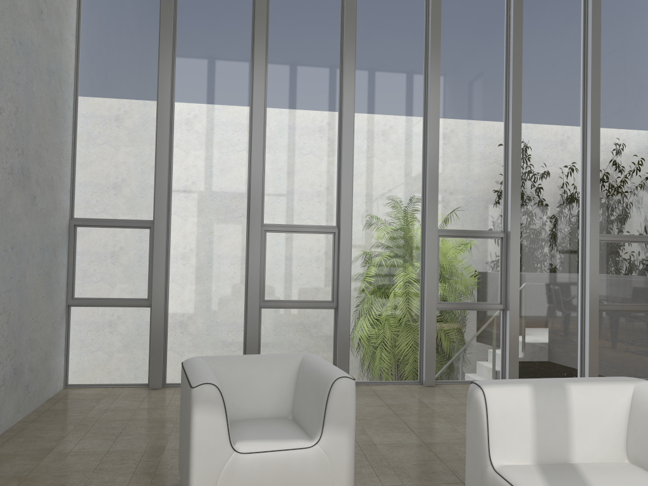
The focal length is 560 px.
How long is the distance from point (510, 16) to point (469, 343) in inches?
140

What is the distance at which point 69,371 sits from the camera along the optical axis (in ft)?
17.7

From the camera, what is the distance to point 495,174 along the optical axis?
6.06 metres

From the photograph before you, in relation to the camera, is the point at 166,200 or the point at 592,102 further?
the point at 592,102

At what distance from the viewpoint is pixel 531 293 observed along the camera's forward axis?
609cm

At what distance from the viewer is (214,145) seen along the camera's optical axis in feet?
18.5

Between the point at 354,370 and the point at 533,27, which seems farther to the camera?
the point at 533,27

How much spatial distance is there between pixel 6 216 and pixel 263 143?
250 cm

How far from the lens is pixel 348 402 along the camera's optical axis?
2800 millimetres

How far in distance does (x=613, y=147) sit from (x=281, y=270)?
3951 mm

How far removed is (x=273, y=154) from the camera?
5.72 m

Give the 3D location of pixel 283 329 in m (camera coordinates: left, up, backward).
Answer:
(0.41, -0.88, -5.69)

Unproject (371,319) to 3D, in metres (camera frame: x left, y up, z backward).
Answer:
(-0.49, -0.80, -5.82)

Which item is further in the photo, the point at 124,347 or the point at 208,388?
the point at 124,347

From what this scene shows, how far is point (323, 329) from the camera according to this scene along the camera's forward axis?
5748 mm

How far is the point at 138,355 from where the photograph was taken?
18.0 feet

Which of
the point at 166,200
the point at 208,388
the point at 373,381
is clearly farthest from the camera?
the point at 373,381

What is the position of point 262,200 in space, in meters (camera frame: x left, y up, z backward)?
(0.62, 0.43, -5.66)

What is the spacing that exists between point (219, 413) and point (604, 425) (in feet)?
5.94

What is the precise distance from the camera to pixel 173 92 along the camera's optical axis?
5.59 metres

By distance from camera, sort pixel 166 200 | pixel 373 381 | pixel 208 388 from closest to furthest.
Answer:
pixel 208 388 → pixel 166 200 → pixel 373 381

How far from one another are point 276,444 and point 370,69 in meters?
4.28

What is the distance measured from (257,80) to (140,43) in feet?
3.98
